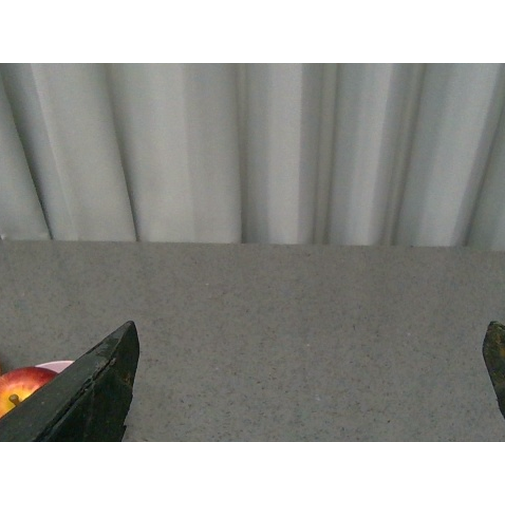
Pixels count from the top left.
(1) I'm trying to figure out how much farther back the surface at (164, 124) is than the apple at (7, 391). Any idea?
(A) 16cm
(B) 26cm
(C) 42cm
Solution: B
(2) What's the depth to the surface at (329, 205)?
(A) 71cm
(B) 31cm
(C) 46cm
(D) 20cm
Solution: A
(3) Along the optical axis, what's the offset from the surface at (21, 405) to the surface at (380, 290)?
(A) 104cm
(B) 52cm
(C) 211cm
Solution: B
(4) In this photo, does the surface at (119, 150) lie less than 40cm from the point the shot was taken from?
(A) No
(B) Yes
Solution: A
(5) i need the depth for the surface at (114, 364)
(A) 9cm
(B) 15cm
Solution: A
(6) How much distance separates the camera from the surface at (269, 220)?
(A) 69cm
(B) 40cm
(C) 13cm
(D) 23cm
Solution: A
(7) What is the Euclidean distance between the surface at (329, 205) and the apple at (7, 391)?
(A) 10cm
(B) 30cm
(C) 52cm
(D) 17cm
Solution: C
